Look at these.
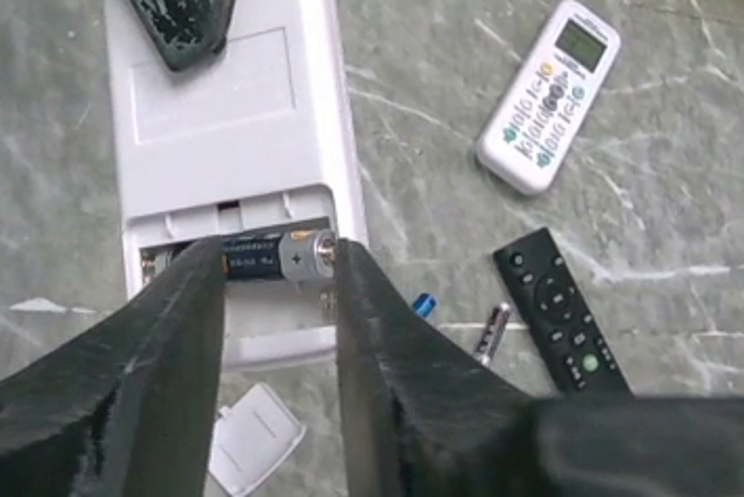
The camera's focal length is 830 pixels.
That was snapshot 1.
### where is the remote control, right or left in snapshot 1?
right

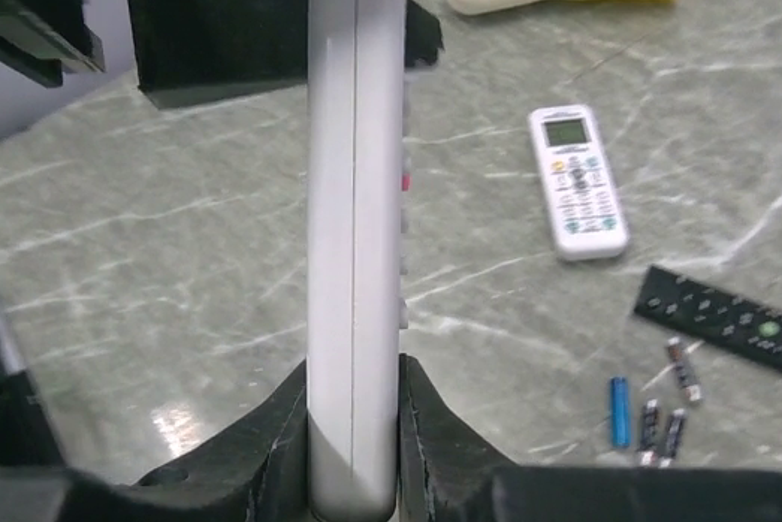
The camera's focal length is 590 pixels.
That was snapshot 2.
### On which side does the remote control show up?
right

